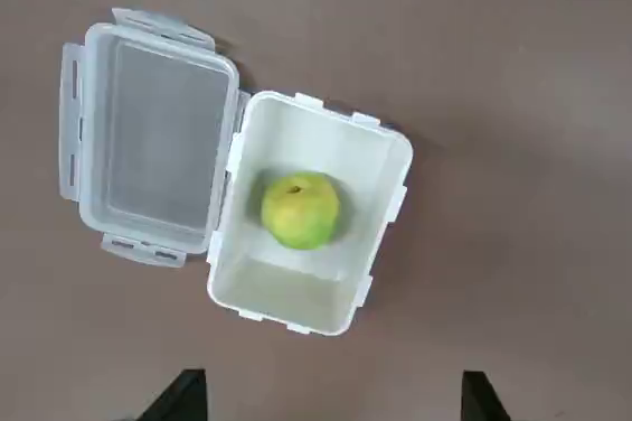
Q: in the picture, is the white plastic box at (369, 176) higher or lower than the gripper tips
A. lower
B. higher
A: B. higher
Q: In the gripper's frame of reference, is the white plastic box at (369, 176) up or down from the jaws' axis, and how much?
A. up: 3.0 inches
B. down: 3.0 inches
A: A. up: 3.0 inches
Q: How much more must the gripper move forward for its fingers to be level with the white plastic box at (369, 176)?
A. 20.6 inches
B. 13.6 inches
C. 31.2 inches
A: B. 13.6 inches
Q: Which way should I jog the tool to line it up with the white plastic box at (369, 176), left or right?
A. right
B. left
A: A. right
